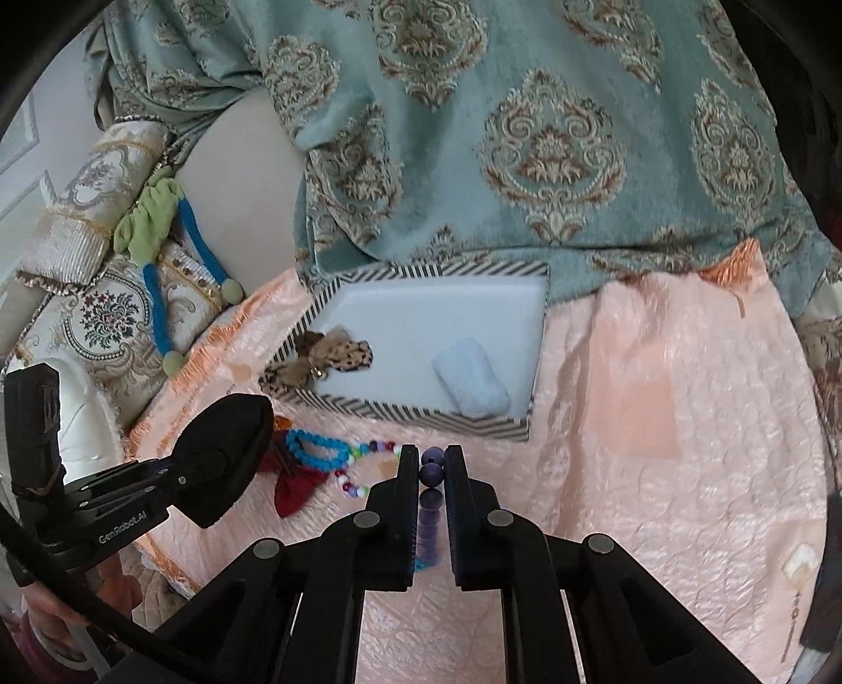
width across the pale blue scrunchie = 4.3 cm.
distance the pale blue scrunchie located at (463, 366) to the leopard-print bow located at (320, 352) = 19.1 cm.
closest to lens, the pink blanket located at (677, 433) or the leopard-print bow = The pink blanket.
